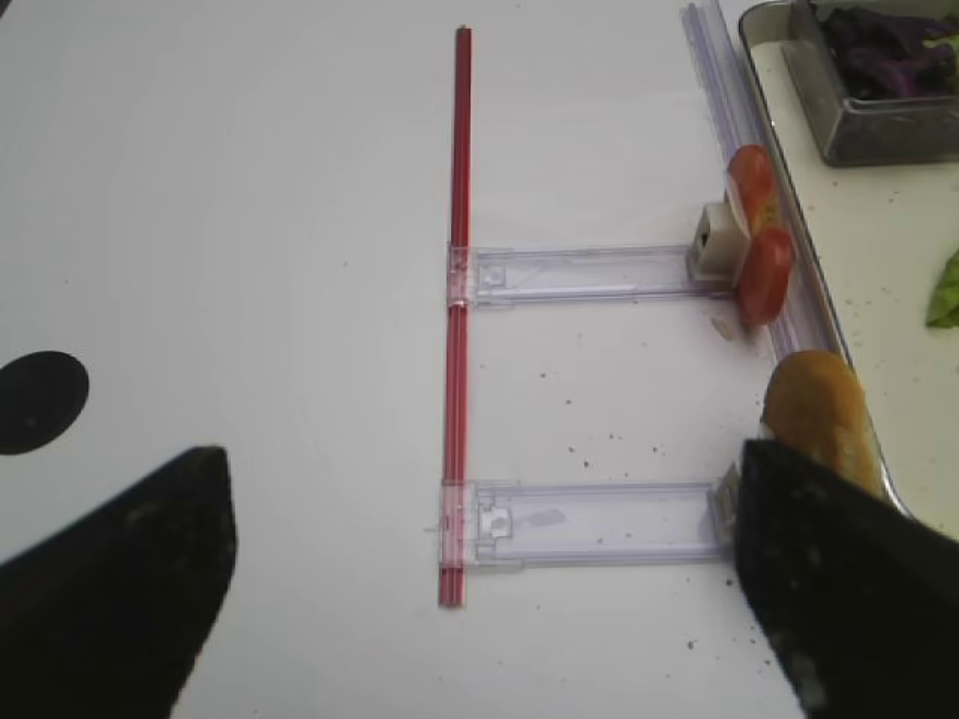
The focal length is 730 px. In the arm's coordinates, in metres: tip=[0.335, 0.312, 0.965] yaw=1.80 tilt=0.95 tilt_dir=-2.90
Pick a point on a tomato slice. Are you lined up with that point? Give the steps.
Tomato slice: pixel (764, 277)
Going straight down, the gripper lands at: (494, 681)
Error right in the image: about 0.129 m
Error up in the image: about 0.160 m
Image right, in the arm's axes = (cos(yaw), sin(yaw)) = (cos(1.80), sin(1.80)) = (-0.227, 0.974)
Image up, in the arm's axes = (-sin(yaw), cos(yaw)) = (-0.974, -0.227)
Move = error right * image right + error up * image up = 0.129 * (-0.227, 0.974) + 0.160 * (-0.974, -0.227) = (-0.185, 0.089) m
Goal = tip + move = (0.335, 0.312) + (-0.185, 0.089) = (0.150, 0.401) m
Length of the move = sqrt((-0.185)^2 + 0.089^2) = 0.205 m
Lined up (within 0.02 m)? 0.205 >= 0.02, so no
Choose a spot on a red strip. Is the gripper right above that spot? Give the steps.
Red strip: pixel (454, 460)
Going straight down, the gripper lands at: (494, 681)
Error right in the image: about -0.017 m
Error up in the image: about 0.095 m
Image right, in the arm's axes = (cos(yaw), sin(yaw)) = (cos(1.80), sin(1.80)) = (-0.227, 0.974)
Image up, in the arm's axes = (-sin(yaw), cos(yaw)) = (-0.974, -0.227)
Move = error right * image right + error up * image up = -0.017 * (-0.227, 0.974) + 0.095 * (-0.974, -0.227) = (-0.089, -0.038) m
Goal = tip + move = (0.335, 0.312) + (-0.089, -0.038) = (0.246, 0.274) m
Length of the move = sqrt((-0.089)^2 + (-0.038)^2) = 0.097 m
Lined up (within 0.02 m)? 0.097 >= 0.02, so no
